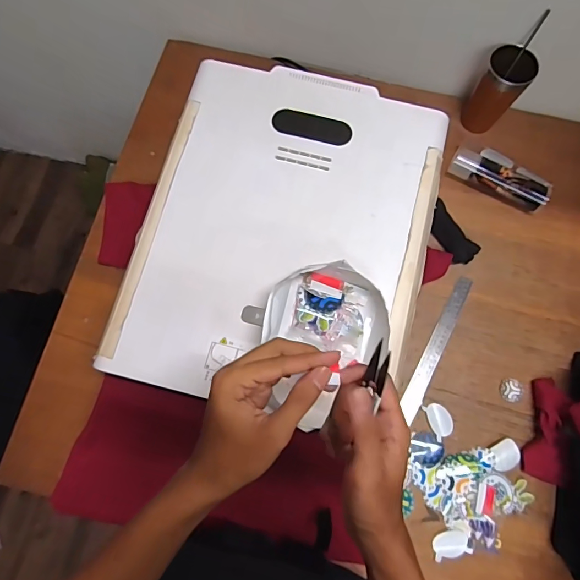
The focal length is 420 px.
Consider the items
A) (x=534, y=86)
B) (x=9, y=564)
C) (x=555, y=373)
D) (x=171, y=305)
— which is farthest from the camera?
(x=9, y=564)

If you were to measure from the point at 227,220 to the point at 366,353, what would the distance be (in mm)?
272

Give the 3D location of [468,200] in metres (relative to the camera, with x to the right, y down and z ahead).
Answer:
(0.347, -0.174, 0.809)

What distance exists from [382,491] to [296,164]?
46.5cm

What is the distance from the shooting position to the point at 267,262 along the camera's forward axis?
58.9 centimetres

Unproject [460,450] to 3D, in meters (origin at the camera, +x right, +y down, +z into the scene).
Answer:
(0.280, 0.264, 0.683)

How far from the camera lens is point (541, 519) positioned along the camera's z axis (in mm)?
659

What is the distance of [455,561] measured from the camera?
25.53 inches

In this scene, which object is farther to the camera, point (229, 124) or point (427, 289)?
point (427, 289)

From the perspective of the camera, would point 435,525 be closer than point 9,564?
Yes

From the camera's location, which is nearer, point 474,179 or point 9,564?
point 474,179

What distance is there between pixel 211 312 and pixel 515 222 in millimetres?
616

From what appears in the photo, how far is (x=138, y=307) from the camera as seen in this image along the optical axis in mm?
576

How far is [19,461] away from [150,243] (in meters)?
0.421

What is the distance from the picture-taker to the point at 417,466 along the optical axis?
67.9 centimetres

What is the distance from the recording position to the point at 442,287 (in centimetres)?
74.3

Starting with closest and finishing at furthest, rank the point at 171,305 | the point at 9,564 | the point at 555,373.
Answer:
the point at 171,305 → the point at 555,373 → the point at 9,564

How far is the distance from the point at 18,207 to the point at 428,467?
1.774 m

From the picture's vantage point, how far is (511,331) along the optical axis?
729 millimetres

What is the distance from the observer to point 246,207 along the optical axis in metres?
0.608

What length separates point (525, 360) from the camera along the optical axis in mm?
724

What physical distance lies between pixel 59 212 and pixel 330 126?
145.9cm

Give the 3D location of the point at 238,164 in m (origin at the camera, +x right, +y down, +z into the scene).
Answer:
(-0.077, -0.187, 0.623)
